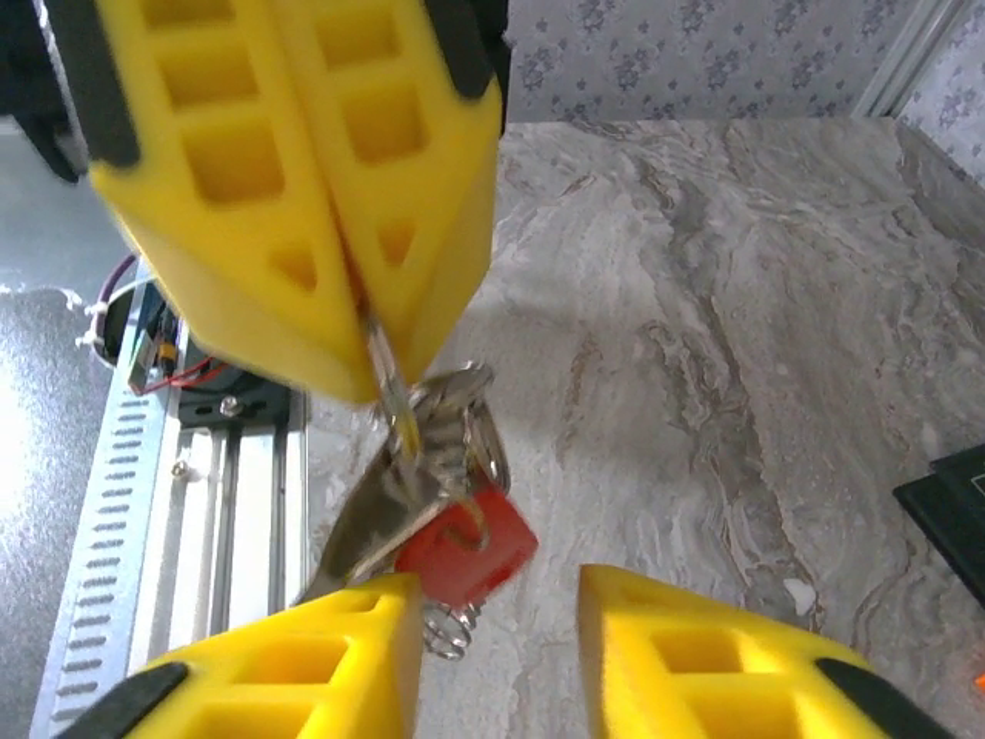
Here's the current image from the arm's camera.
[request] From the wrist camera view, how far is the tiny red key from the fingertips, in centimeters?
[reply] around 0.9 centimetres
